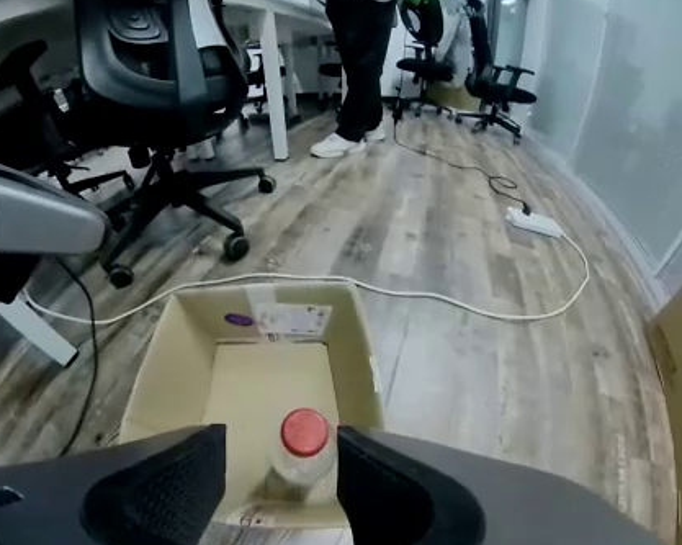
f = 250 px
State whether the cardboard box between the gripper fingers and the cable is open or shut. The cardboard box is open at the top.
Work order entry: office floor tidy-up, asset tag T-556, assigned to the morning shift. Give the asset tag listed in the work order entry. T-556
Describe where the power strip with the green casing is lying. The power strip is white, not green, and it is lying on the floor.
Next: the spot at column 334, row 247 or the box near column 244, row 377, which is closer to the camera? the box near column 244, row 377
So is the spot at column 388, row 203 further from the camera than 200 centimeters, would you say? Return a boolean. false
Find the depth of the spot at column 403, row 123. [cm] I'd estimate 186.3 centimeters.
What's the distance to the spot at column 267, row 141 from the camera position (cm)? I'd say 144.6 centimeters.
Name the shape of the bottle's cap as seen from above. Round
